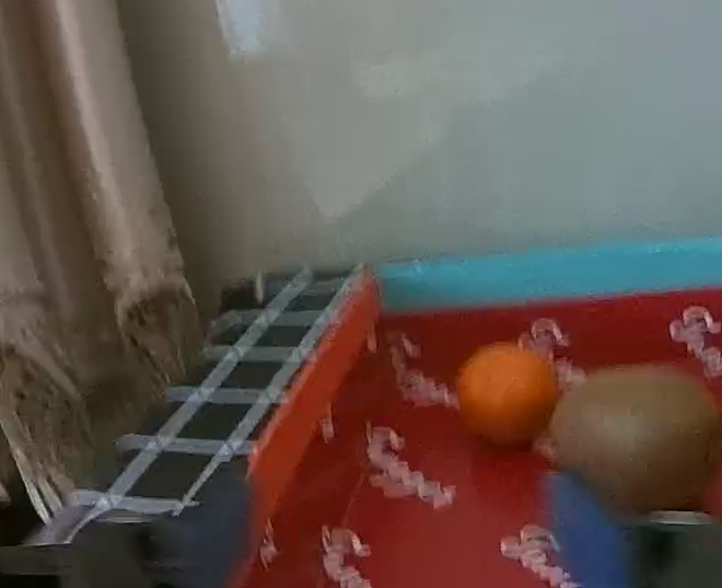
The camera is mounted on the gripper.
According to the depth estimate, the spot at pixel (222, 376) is 44 cm from the camera.
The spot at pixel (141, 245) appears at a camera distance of 59 cm.
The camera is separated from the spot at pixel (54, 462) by 56 cm.
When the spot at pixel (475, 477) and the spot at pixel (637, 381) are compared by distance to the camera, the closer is the spot at pixel (637, 381).
